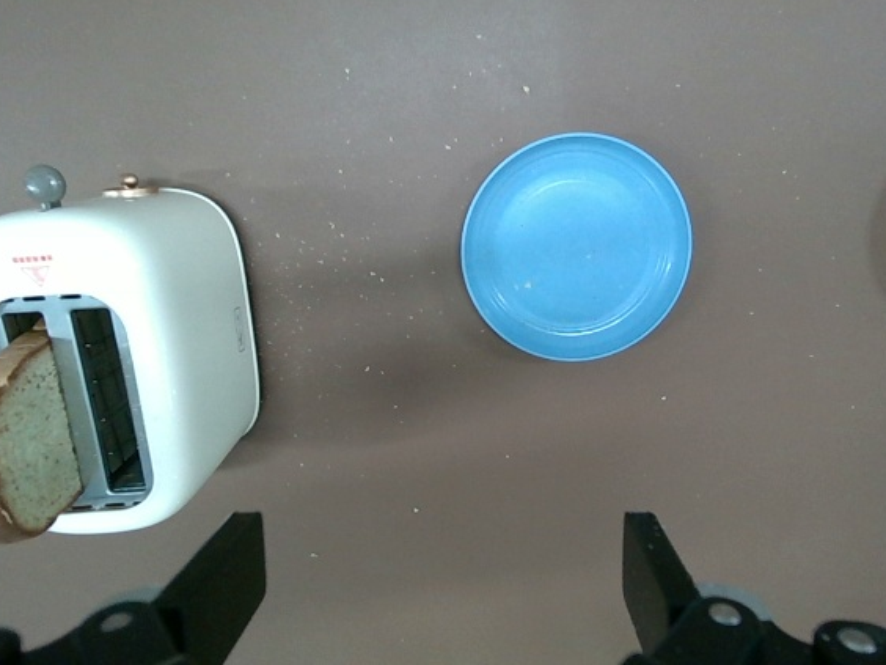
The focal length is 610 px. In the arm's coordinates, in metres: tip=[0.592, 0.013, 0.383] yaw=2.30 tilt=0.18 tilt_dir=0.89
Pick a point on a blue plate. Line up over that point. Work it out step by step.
Blue plate: at (578, 228)
Where the gripper would land: (459, 254)
Offset right in the image ≈ 0.105 m
Offset up in the image ≈ 0.017 m
Image right, in the arm's axes = (cos(yaw), sin(yaw)) = (cos(2.30), sin(2.30)) = (-0.666, 0.746)
Image up, in the arm's axes = (-sin(yaw), cos(yaw)) = (-0.746, -0.666)
Move = offset right * image right + offset up * image up = 0.105 * (-0.666, 0.746) + 0.017 * (-0.746, -0.666) = (-0.083, 0.067) m
Target = tip + move = (0.592, 0.013) + (-0.083, 0.067) = (0.509, 0.080) m
Distance to move = sqrt((-0.083)^2 + 0.067^2) = 0.107 m
Lined up already (within 0.02 m)? 0.107 >= 0.02, so no
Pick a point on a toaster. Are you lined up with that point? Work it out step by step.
Toaster: at (131, 272)
Where the gripper would land: (459, 254)
Offset right in the image ≈ -0.200 m
Offset up in the image ≈ 0.022 m, after correcting for the viewing angle (in raw pixels, the point is below the landing spot)
Image right, in the arm's axes = (cos(yaw), sin(yaw)) = (cos(2.30), sin(2.30)) = (-0.666, 0.746)
Image up, in the arm's axes = (-sin(yaw), cos(yaw)) = (-0.746, -0.666)
Move = offset right * image right + offset up * image up = -0.200 * (-0.666, 0.746) + 0.022 * (-0.746, -0.666) = (0.117, -0.164) m
Target = tip + move = (0.592, 0.013) + (0.117, -0.164) = (0.709, -0.151) m
Distance to move = sqrt(0.117^2 + (-0.164)^2) = 0.201 m
Lined up (within 0.02 m)? 0.201 >= 0.02, so no
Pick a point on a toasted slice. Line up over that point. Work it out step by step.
Toasted slice: at (27, 461)
Where the gripper would land: (459, 254)
Offset right in the image ≈ -0.253 m
Offset up in the image ≈ -0.079 m
Image right, in the arm's axes = (cos(yaw), sin(yaw)) = (cos(2.30), sin(2.30)) = (-0.666, 0.746)
Image up, in the arm's axes = (-sin(yaw), cos(yaw)) = (-0.746, -0.666)
Move = offset right * image right + offset up * image up = -0.253 * (-0.666, 0.746) + (-0.079) * (-0.746, -0.666) = (0.227, -0.136) m
Target = tip + move = (0.592, 0.013) + (0.227, -0.136) = (0.819, -0.123) m
Distance to move = sqrt(0.227^2 + (-0.136)^2) = 0.265 m
Lined up already (within 0.02 m)? 0.265 >= 0.02, so no
